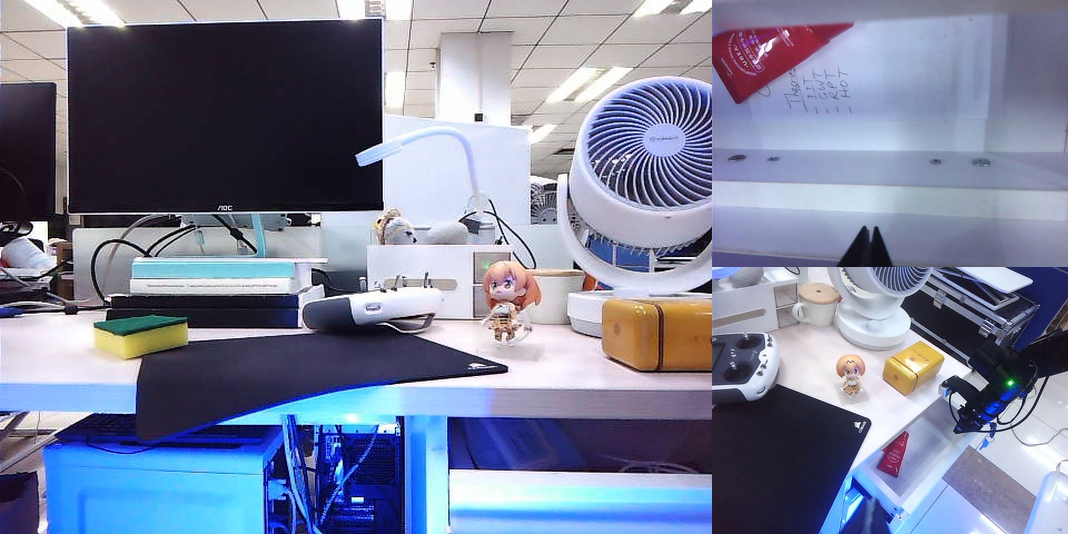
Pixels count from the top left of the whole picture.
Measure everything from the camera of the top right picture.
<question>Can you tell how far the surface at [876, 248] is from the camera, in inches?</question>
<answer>around 3.3 in</answer>
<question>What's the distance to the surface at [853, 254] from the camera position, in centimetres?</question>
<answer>around 8.1 cm</answer>
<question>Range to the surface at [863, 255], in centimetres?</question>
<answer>around 8.2 cm</answer>
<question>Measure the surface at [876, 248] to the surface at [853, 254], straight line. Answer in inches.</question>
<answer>around 0.3 in</answer>
